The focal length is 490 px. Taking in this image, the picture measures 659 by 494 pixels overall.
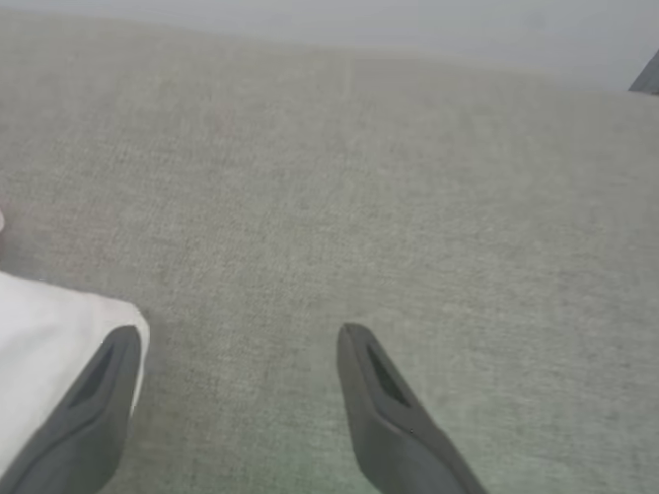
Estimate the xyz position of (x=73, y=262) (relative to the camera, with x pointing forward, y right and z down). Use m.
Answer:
(0.161, -0.091, 0.006)

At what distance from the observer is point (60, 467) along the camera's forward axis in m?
0.065

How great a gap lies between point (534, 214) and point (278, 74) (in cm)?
13.6

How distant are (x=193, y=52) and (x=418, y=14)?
249 mm

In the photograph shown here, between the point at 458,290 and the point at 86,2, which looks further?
the point at 86,2

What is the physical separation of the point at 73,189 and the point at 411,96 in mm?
171

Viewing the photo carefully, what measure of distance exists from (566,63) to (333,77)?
30.1 cm

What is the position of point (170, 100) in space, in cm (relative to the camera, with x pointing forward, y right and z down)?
(22.3, -7.5, -7.0)

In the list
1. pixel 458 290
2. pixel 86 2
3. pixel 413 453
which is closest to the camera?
pixel 413 453

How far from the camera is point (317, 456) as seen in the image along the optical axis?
0.471 feet

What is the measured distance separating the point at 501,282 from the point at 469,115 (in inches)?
3.94

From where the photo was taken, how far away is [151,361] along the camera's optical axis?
0.485ft

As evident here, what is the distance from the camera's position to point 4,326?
0.318 ft

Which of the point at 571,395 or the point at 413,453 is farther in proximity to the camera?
the point at 571,395

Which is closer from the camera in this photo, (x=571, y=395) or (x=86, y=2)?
(x=571, y=395)

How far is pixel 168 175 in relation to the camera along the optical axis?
0.193 m

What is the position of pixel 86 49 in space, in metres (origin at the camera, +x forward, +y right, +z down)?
(0.238, -0.127, -0.105)

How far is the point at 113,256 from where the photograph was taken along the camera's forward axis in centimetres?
16.5

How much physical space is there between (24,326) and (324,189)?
0.132 m

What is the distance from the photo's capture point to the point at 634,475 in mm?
164

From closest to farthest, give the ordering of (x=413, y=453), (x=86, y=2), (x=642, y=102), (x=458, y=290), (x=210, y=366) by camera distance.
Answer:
(x=413, y=453)
(x=210, y=366)
(x=458, y=290)
(x=642, y=102)
(x=86, y=2)

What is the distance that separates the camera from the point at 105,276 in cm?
16.0

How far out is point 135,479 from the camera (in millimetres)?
129
